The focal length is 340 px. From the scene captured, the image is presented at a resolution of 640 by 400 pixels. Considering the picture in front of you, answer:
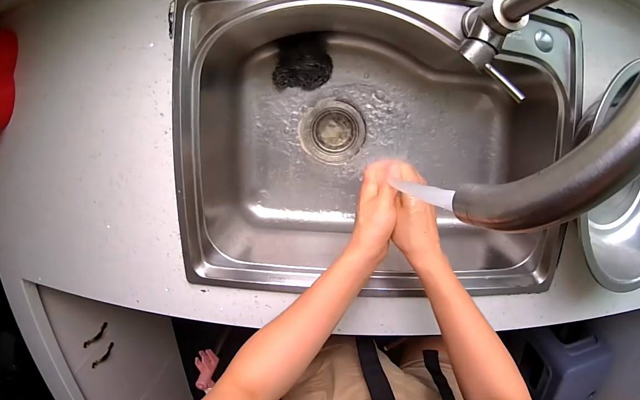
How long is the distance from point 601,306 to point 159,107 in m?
0.828

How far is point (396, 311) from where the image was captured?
1.567 ft

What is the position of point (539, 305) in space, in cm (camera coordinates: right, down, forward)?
(36.4, 17.6, 46.6)

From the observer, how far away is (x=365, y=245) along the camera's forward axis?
1.214 ft

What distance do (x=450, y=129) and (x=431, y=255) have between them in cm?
30.1

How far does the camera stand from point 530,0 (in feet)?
0.758

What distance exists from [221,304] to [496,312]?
43.5cm

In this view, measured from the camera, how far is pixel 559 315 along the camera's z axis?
471mm

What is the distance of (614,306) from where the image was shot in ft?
1.532

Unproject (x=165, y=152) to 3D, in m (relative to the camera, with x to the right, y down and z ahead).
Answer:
(-0.215, -0.066, 0.441)

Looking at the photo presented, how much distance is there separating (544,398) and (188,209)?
1.412 metres

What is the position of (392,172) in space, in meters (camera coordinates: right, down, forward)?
(0.087, -0.033, 0.407)

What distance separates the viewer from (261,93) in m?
0.584

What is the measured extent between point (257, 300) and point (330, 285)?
0.176 m

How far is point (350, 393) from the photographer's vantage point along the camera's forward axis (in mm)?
449

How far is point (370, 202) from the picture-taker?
0.386 m

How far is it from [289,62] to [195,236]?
0.324 m

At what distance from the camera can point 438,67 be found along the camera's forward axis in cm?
54.9
